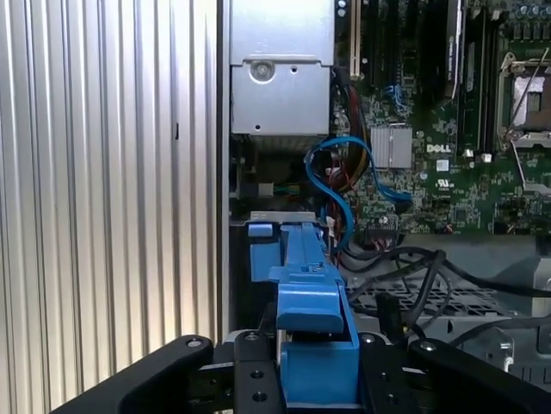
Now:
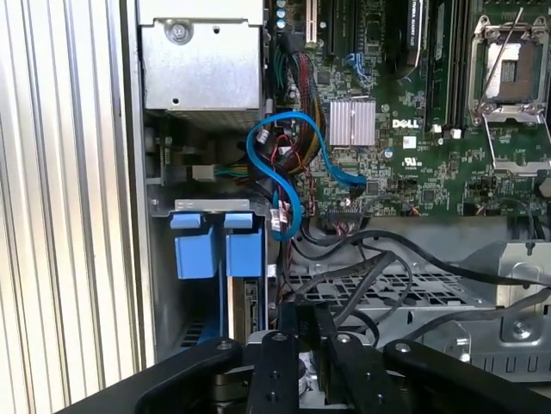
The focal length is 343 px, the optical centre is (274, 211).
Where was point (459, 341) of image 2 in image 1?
[502, 345]
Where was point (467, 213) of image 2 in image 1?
[498, 231]
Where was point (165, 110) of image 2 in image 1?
[247, 135]
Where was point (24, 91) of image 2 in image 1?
[95, 117]
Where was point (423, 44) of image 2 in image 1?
[459, 78]
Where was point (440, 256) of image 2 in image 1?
[473, 272]
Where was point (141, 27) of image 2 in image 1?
[232, 66]
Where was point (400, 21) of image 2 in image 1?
[438, 59]
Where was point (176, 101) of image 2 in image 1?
[258, 127]
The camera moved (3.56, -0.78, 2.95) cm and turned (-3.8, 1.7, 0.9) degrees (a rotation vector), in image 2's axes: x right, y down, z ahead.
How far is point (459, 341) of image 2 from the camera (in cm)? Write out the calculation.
Same point in image 1: (502, 345)
Lens distortion: small
Without the rotation = (502, 345) rotated by (3.8, -1.7, -0.9) degrees = (485, 314)
Parallax in y = 314 - 341 = -27 px
Pixels from centre = 314 - 211 = 103 px
Depth = (focal length × move down - pixels from centre × move ahead) / parallax = (343 × (-0.78) - 103 × 2.95) / (-27) = (-267.54 - 303.85) / (-27) = -571.39 / (-27) = 21.2 cm
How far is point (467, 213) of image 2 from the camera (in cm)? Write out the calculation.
Same point in image 1: (498, 231)
Lens distortion: small
Without the rotation = (498, 231) rotated by (3.8, -1.7, -0.9) degrees = (484, 205)
Parallax in x = 484 - 467 = 17 px
Pixels from centre = 484 - 274 = 210 px
Depth = (focal length × move right - pixels from centre × move ahead) / parallax = (343 × 3.56 - 210 × 2.95) / 17 = (1221.08 - 619.5) / 17 = 601.58 / 17 = 35.4 cm
